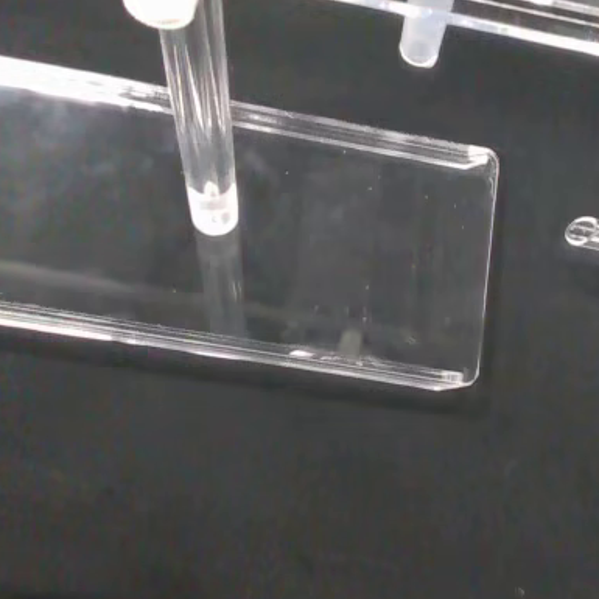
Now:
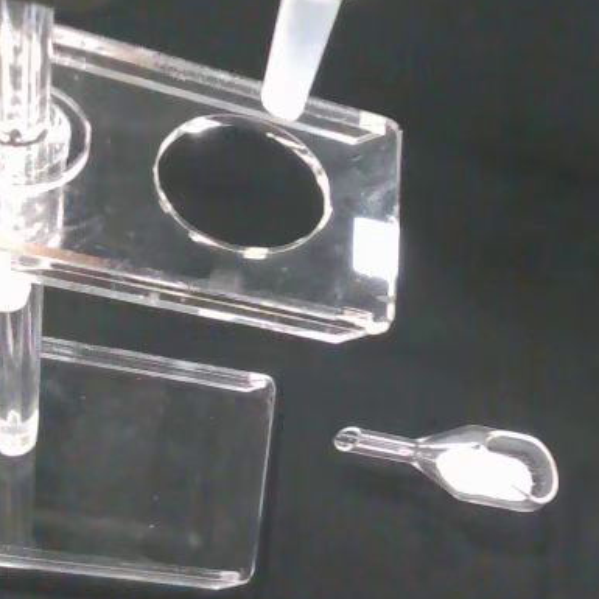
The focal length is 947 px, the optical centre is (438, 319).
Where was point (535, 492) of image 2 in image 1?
out of view
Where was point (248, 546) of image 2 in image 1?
[471, 345]
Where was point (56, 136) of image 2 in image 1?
out of view
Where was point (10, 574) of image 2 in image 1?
[219, 365]
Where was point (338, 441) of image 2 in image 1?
[570, 233]
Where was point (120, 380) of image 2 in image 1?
[326, 157]
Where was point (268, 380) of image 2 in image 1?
[490, 155]
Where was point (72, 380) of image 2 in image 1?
[274, 153]
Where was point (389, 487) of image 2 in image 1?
out of view
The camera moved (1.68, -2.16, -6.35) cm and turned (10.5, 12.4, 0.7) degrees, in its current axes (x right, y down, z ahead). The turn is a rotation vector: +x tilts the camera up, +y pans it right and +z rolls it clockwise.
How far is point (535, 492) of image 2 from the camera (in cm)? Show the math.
In image 1: out of view, so can't triangulate
Depth ~ 44.2 cm
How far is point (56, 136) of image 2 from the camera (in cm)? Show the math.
In image 1: out of view, so can't triangulate
Depth ~ 23.3 cm
